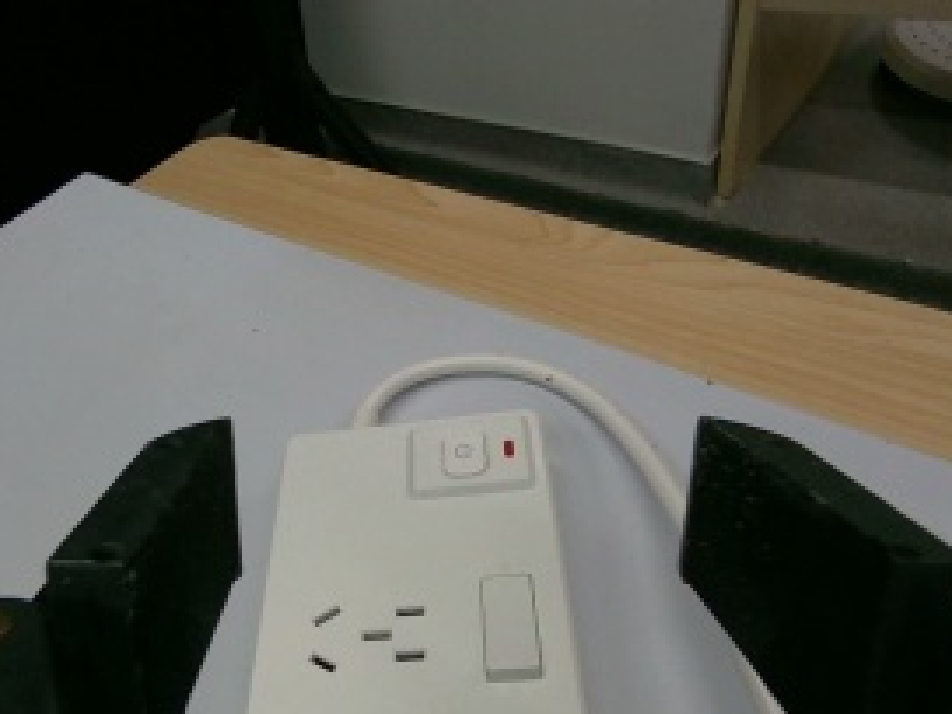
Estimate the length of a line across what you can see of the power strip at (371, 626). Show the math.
Physical size: about 8.2 cm
Opposite edges: (264, 626), (568, 626)
Size in the image = 568 - 264 = 304 px
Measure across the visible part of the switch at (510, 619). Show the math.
Physical size: about 2.8 cm
Opposite edges: (508, 575), (514, 679)
Size in the image = sqrt((514 - 508)^2 + (679 - 575)^2) = 104 px
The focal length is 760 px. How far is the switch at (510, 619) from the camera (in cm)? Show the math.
Depth = focal length * physical size / size in the image = 760 * 2.8 / 104 = 20.5 cm
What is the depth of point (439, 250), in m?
0.395
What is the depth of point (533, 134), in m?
1.532
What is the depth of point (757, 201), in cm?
134.8
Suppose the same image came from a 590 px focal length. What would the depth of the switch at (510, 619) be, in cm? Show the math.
Depth = focal length * physical size / size in the image = 590 * 2.8 / 104 = 15.9 cm
